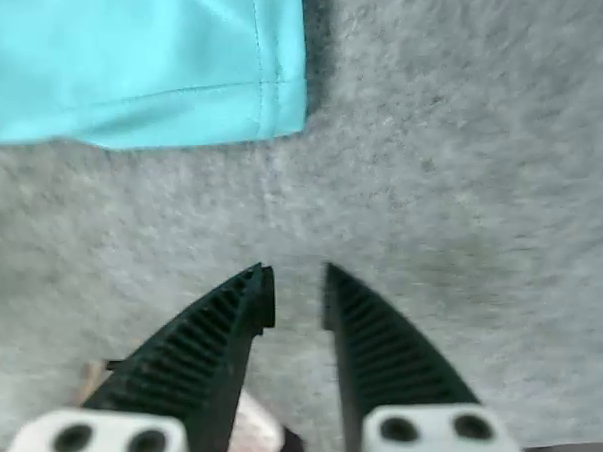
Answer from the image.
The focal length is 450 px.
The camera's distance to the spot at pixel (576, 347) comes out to 23.6 cm.
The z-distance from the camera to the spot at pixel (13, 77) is 18.1 cm.
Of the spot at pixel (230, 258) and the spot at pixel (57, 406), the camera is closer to the spot at pixel (230, 258).
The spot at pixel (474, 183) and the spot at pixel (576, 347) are 11.0 cm apart.
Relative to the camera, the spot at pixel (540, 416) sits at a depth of 25.5 cm.
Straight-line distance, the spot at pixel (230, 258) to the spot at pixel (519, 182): 13.5 cm.
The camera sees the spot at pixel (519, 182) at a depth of 20.0 cm.
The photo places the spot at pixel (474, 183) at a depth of 20.0 cm.
